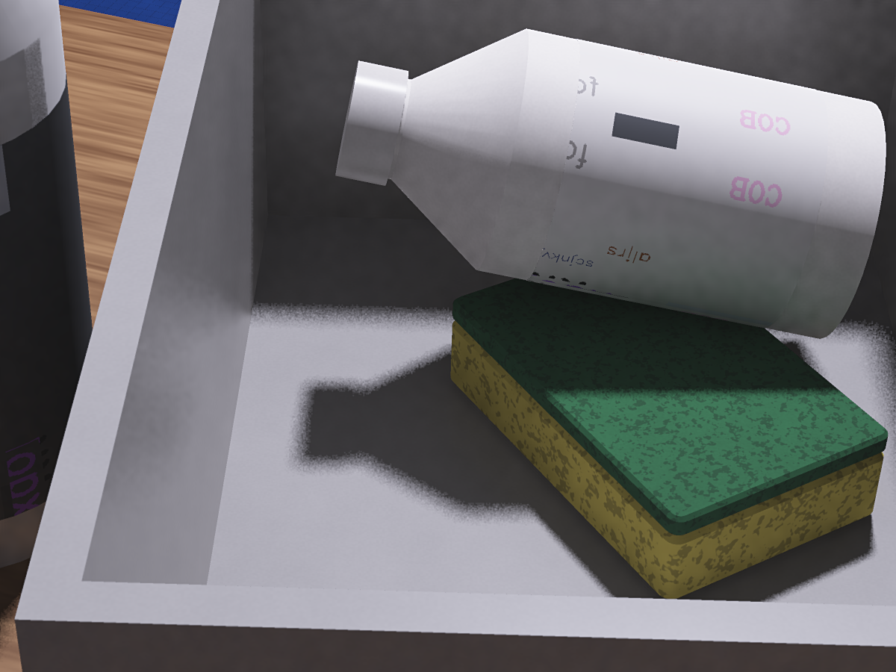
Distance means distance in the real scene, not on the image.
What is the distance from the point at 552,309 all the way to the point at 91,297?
14.0 cm

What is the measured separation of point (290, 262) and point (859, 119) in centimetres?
17.6

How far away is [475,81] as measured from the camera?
498 mm

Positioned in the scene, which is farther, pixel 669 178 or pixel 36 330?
pixel 669 178

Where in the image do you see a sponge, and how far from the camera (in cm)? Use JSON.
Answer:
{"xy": [667, 427], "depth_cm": 49.0}

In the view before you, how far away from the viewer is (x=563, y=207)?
0.49 metres

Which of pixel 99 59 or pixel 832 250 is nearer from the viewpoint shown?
pixel 832 250

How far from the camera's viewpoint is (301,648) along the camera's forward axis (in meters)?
0.31

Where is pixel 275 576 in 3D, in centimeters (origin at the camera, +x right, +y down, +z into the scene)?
(-4.2, 5.8, 48.5)

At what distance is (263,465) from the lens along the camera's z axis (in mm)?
517

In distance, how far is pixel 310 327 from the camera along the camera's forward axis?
566mm

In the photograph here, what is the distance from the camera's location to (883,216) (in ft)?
1.93

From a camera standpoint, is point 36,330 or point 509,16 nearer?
point 36,330

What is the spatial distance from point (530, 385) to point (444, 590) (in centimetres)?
5.8

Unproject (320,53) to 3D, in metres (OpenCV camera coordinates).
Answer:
(-0.037, -0.081, 0.577)

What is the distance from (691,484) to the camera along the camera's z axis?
47.3 centimetres

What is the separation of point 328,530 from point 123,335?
144 mm

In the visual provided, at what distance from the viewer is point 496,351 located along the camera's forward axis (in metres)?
0.52
